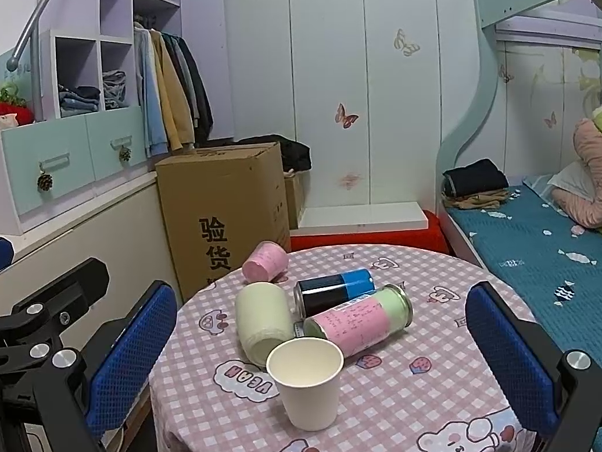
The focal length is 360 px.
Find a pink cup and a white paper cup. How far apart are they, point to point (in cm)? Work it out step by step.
Pink cup: pixel (268, 260), depth ≈ 62.4 cm
White paper cup: pixel (304, 368), depth ≈ 33.6 cm
Difference across the image ≈ 9.1 cm
Depth difference = 62.4 - 33.6 = 28.8 cm
Total distance = sqrt(difference across the image^2 + depth difference^2) = sqrt(9.1^2 + 28.8^2) = 30.2 cm
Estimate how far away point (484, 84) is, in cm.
174.3
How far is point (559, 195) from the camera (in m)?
1.479
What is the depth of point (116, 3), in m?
1.250
